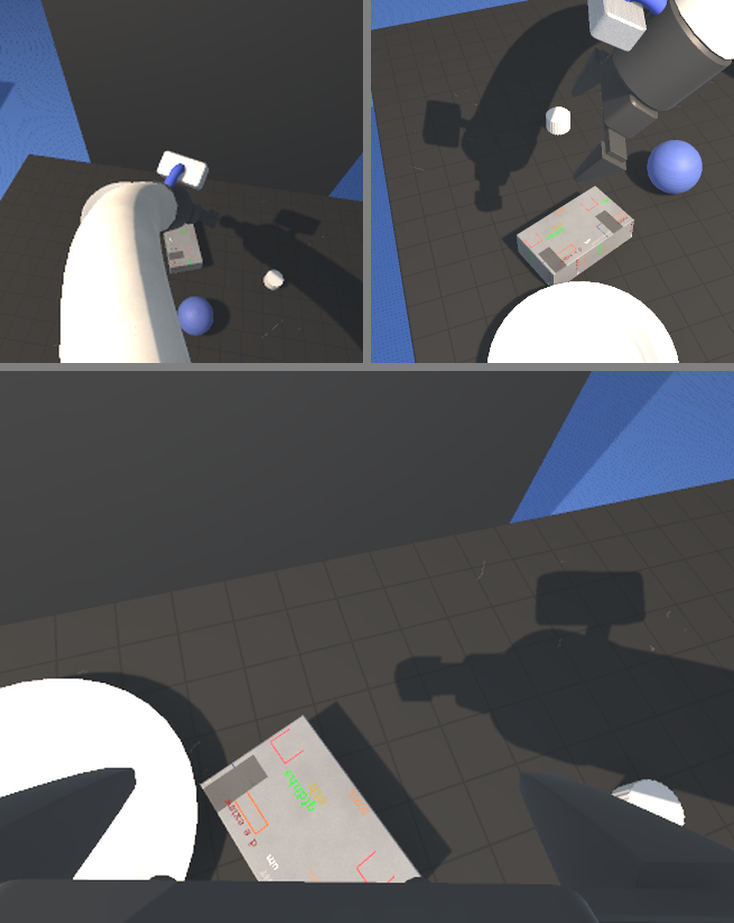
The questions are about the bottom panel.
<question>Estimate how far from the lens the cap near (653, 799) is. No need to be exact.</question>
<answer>It's 27 cm away.</answer>
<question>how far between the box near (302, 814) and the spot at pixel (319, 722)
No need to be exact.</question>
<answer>7 cm or so.</answer>
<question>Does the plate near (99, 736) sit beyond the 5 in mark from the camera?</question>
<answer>Yes</answer>
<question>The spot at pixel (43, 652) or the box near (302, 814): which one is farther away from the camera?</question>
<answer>The spot at pixel (43, 652) sits farther back.</answer>
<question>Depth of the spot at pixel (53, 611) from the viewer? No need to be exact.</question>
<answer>76 cm or so.</answer>
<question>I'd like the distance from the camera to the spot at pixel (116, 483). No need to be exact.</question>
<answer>59 cm or so.</answer>
